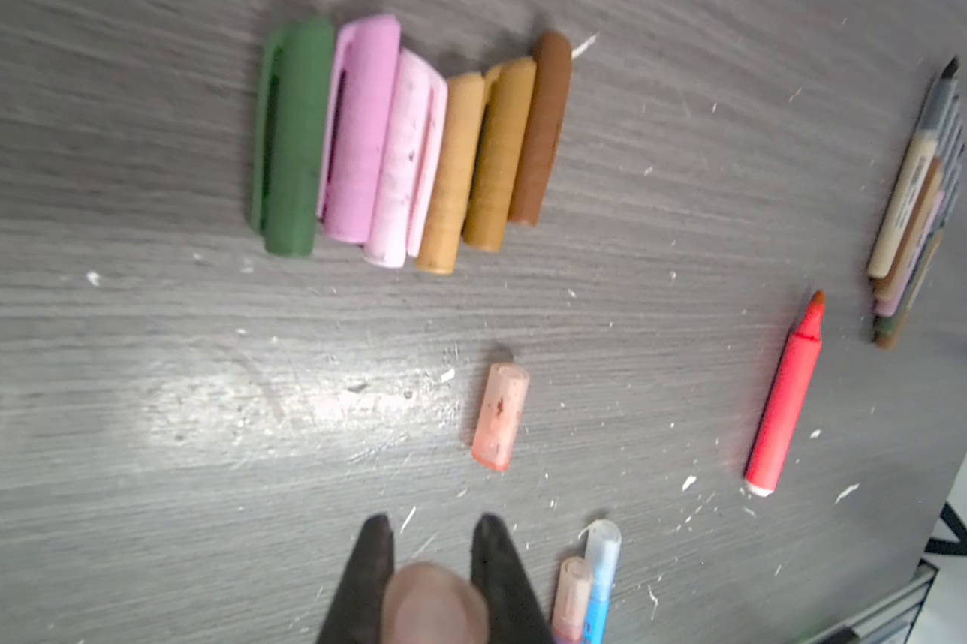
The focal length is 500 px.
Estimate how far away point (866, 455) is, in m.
0.406
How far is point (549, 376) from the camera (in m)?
0.211
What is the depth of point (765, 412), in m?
0.306
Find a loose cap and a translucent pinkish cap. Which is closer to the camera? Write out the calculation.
Loose cap: at (500, 416), depth ≈ 18.6 cm
Translucent pinkish cap: at (429, 642), depth ≈ 6.0 cm
Compare the depths: 6.0 < 18.6
Answer: translucent pinkish cap
